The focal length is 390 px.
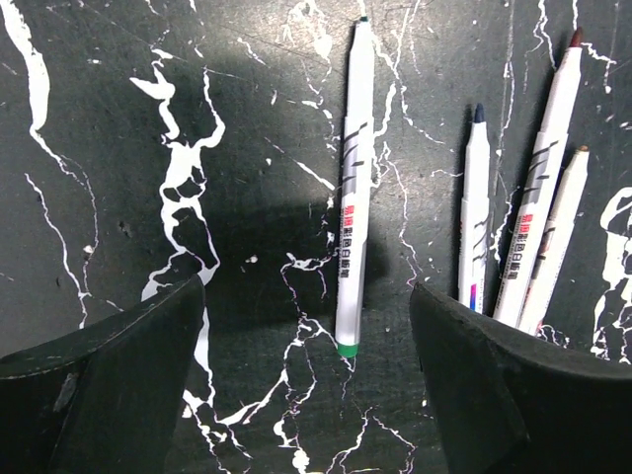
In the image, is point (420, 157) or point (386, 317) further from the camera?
point (386, 317)

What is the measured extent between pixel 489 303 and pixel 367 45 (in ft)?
0.41

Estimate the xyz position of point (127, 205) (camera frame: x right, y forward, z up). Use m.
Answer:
(-0.065, 0.139, 0.012)

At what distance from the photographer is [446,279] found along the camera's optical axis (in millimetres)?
170

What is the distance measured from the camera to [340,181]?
147 mm

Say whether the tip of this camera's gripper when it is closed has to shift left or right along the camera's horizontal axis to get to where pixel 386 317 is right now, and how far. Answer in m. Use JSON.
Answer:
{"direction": "right", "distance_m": 0.036}

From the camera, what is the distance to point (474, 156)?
144 millimetres

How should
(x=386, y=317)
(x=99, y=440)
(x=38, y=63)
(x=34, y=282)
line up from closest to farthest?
1. (x=99, y=440)
2. (x=38, y=63)
3. (x=34, y=282)
4. (x=386, y=317)

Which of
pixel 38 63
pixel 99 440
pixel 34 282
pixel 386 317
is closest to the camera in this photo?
pixel 99 440

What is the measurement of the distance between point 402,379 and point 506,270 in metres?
0.07

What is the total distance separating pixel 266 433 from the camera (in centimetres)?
18.9

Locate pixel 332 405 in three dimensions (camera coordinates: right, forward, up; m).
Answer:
(0.011, 0.188, -0.081)

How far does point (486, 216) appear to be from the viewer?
15.1 centimetres

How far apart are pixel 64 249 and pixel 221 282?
0.192ft

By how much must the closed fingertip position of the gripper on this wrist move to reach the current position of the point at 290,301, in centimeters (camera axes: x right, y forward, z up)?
(-0.6, 1.4, -0.7)

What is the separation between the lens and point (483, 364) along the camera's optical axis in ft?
0.28

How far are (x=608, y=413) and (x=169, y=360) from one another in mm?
105

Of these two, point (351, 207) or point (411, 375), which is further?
point (411, 375)

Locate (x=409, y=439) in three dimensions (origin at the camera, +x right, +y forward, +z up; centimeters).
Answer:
(5.3, 20.5, -10.7)

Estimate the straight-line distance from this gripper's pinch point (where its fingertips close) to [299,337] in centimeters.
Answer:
3.2

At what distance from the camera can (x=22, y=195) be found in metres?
0.13

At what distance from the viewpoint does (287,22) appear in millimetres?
125

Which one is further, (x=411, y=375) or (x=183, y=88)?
(x=411, y=375)

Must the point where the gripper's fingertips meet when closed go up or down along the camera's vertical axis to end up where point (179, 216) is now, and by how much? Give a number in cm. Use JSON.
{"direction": "up", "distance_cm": 2.7}

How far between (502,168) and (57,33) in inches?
6.40

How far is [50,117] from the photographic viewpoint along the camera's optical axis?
12.5cm

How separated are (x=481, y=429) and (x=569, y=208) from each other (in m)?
0.11
